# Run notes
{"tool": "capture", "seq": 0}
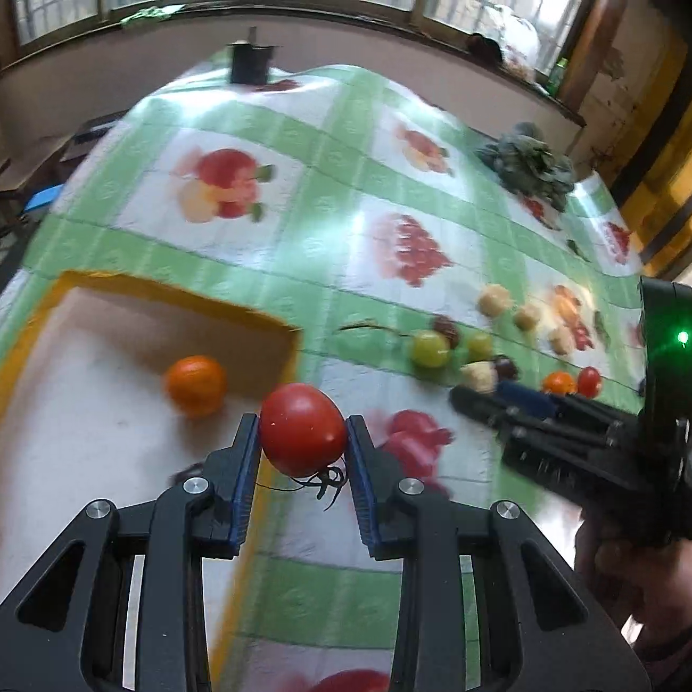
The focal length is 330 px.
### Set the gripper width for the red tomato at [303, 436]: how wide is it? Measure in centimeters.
3.0 centimetres.

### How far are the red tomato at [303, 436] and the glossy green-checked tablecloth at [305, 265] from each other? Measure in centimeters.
18.3 centimetres.

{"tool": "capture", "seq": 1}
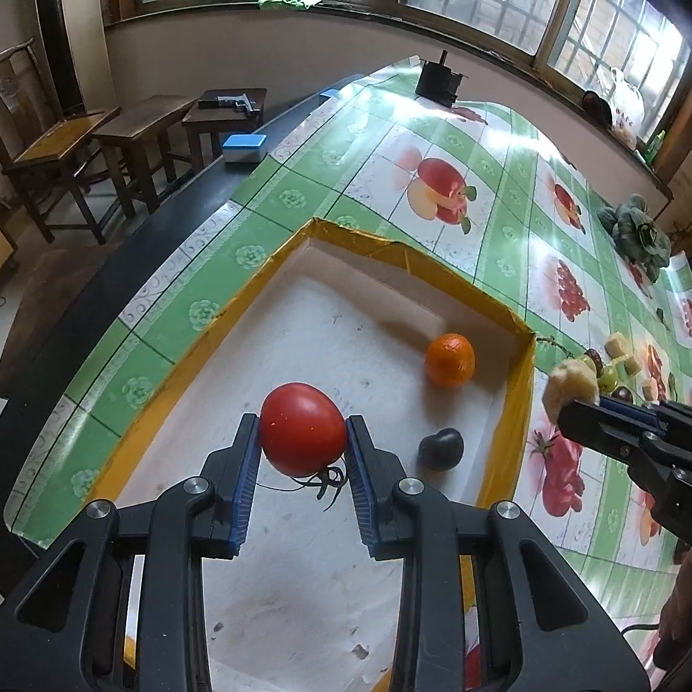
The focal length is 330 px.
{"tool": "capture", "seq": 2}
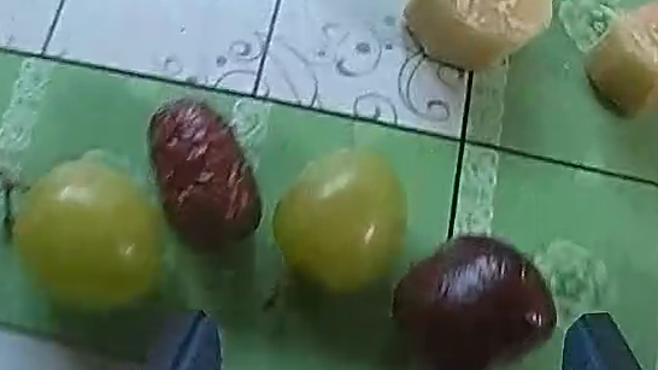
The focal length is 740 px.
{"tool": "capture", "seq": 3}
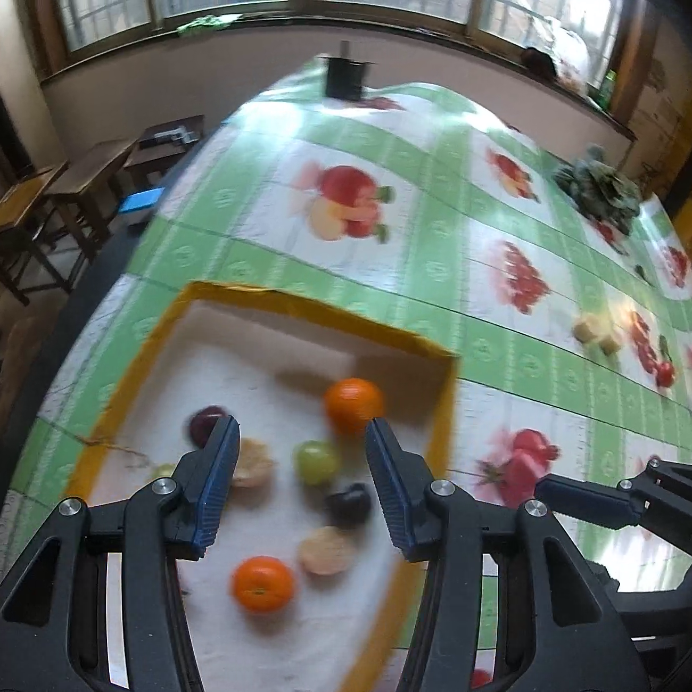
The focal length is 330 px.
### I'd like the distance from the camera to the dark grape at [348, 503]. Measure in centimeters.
16.5 centimetres.

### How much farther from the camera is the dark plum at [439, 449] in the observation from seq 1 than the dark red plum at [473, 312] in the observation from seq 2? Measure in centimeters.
4.7 centimetres.

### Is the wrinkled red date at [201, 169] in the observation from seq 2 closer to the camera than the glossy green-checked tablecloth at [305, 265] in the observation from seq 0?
Yep.

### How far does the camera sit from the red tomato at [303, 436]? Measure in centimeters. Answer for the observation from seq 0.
10.5 centimetres.

